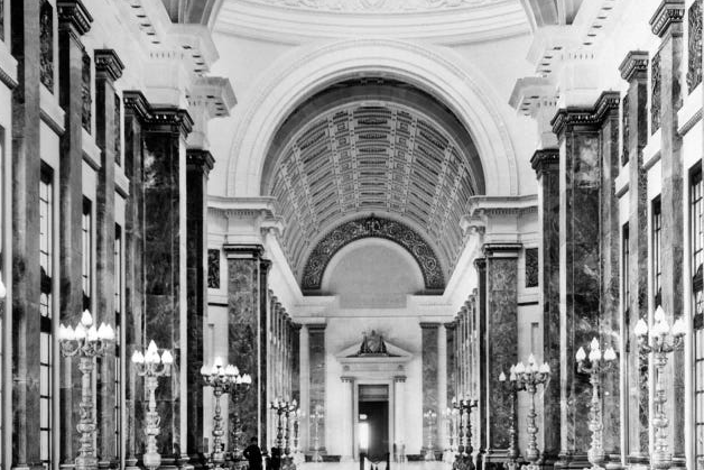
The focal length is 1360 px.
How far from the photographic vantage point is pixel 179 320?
28132 millimetres

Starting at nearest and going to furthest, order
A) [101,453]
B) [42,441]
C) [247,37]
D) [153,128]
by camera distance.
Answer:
[42,441], [101,453], [153,128], [247,37]

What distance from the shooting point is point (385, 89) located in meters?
49.9

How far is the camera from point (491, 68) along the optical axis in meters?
45.7

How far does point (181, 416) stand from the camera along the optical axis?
28.2 m

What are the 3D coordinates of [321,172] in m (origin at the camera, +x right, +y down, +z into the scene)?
(-1.43, -2.91, 62.82)

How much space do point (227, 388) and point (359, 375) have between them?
42860 millimetres

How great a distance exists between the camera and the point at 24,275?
17.7 metres

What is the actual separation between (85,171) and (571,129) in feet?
34.3

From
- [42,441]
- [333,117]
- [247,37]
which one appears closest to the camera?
[42,441]

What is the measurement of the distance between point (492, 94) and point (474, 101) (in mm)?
647

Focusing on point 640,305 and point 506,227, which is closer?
point 640,305

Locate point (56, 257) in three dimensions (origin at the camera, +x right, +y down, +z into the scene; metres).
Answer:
(-4.42, 0.34, 20.36)

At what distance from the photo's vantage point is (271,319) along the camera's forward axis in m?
57.9

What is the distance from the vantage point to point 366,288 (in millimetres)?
78339

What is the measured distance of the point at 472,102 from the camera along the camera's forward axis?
45629 mm

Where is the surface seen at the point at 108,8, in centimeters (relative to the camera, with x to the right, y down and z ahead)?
(-439, -407, 2444)

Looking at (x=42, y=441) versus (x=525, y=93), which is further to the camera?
(x=525, y=93)

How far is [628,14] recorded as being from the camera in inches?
983

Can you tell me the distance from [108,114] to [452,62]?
77.3 ft

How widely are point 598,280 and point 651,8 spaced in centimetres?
647

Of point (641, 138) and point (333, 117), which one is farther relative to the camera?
point (333, 117)

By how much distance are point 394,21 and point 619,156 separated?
68.2 ft
